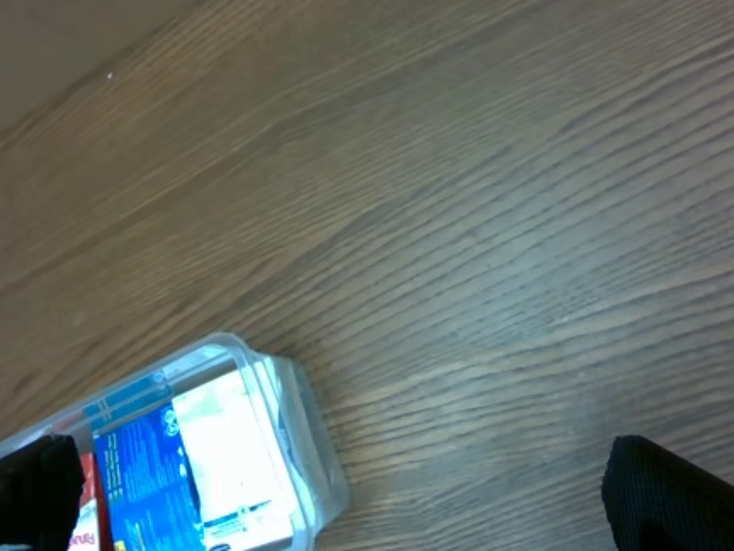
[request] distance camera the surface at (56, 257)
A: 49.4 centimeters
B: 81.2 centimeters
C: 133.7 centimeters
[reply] A
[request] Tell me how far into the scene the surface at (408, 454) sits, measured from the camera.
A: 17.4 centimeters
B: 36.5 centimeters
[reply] B
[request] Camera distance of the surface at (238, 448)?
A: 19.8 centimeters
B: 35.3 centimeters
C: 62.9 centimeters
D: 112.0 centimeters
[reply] B
